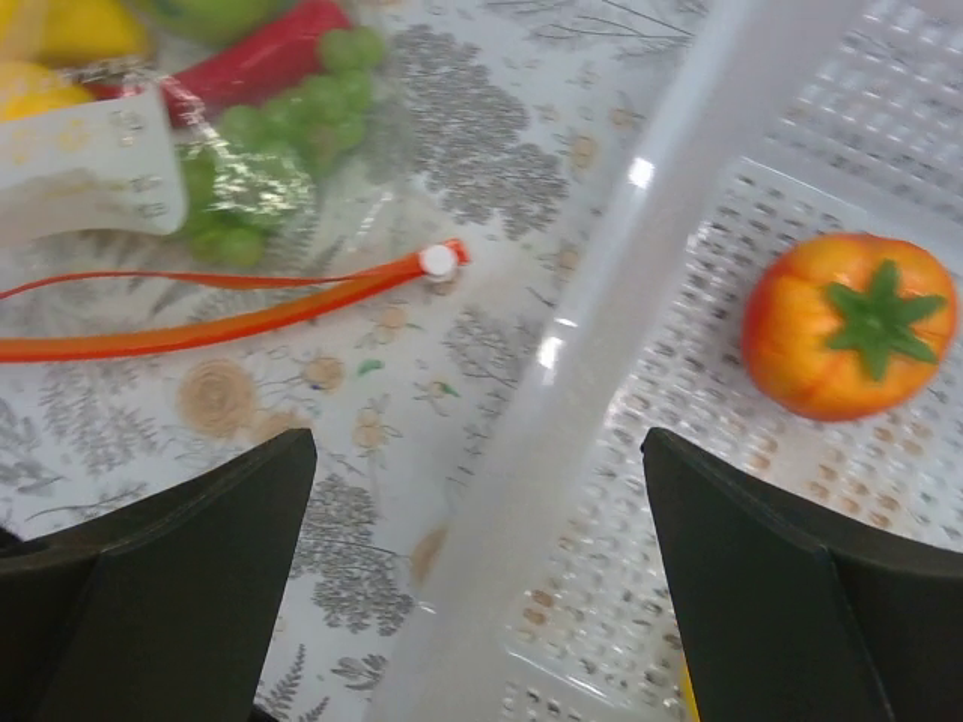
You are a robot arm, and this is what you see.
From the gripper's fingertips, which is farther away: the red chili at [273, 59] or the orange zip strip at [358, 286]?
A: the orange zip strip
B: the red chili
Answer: B: the red chili
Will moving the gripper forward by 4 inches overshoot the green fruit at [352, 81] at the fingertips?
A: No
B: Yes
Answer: A: No
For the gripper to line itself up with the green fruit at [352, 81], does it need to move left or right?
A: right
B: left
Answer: B: left
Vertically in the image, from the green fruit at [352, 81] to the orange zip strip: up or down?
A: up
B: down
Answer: B: down
